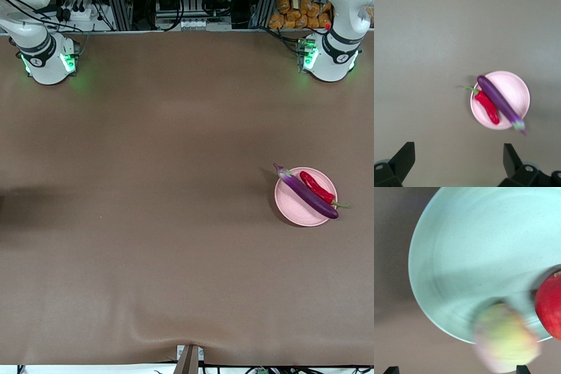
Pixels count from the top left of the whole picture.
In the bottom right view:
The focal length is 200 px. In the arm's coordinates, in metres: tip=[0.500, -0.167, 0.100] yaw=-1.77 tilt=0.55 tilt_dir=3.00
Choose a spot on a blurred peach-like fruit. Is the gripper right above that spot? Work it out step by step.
Blurred peach-like fruit: at (506, 338)
Where the gripper would land: (458, 297)
Offset right in the picture ≈ 0.050 m
Offset up in the picture ≈ -0.017 m
Picture right, in the arm's axes = (cos(yaw), sin(yaw)) = (cos(-1.77), sin(-1.77)) = (-0.198, -0.980)
Picture up, in the arm's axes = (-sin(yaw), cos(yaw)) = (0.980, -0.198)
Move = offset right × picture right + offset up × picture up = 0.050 × (-0.198, -0.980) + (-0.017) × (0.980, -0.198) = (-0.027, -0.046) m
Target = tip + move = (0.500, -0.167) + (-0.027, -0.046) = (0.473, -0.213) m
Length of the move = √((-0.027)² + (-0.046)²) = 0.053 m
Lined up (within 0.02 m)? 0.053 ≥ 0.02, so no
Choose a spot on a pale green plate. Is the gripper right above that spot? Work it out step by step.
Pale green plate: at (475, 251)
Where the gripper would land: (458, 297)
Offset right in the picture ≈ 0.022 m
Offset up in the picture ≈ 0.059 m
Picture right, in the arm's axes = (cos(yaw), sin(yaw)) = (cos(-1.77), sin(-1.77)) = (-0.198, -0.980)
Picture up, in the arm's axes = (-sin(yaw), cos(yaw)) = (0.980, -0.198)
Move = offset right × picture right + offset up × picture up = 0.022 × (-0.198, -0.980) + 0.059 × (0.980, -0.198) = (0.053, -0.033) m
Target = tip + move = (0.500, -0.167) + (0.053, -0.033) = (0.553, -0.200) m
Length of the move = √(0.053² + (-0.033)²) = 0.062 m
Lined up (within 0.02 m)? 0.062 ≥ 0.02, so no
